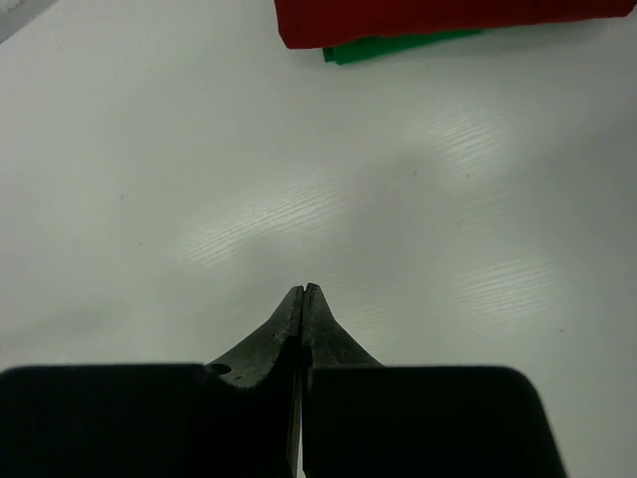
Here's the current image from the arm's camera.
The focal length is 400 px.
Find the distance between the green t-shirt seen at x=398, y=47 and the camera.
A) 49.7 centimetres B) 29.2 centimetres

B

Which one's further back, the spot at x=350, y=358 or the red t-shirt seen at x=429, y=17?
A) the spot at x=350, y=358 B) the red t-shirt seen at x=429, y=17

B

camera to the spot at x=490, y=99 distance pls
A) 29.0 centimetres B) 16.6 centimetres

A

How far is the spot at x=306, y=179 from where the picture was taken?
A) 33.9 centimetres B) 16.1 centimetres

A

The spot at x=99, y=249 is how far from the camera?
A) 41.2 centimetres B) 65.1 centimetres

A

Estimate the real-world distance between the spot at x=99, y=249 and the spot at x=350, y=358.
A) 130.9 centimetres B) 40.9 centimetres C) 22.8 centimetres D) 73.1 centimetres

B

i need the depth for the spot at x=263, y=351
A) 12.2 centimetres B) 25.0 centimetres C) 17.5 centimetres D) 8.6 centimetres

D

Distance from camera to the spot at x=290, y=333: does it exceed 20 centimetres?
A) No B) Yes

A

